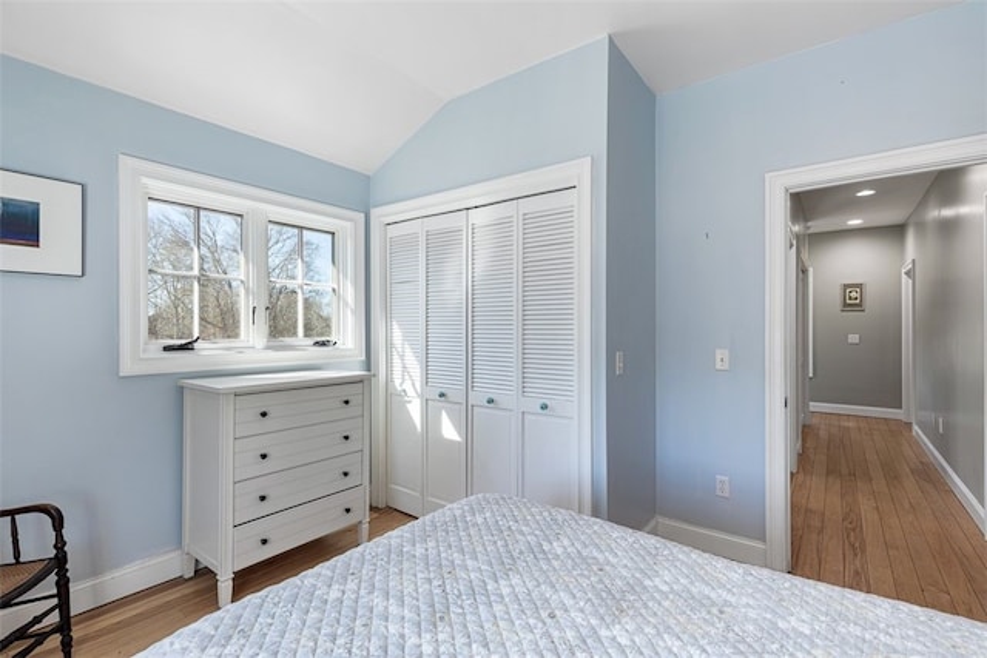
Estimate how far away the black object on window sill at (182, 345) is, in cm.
239.5
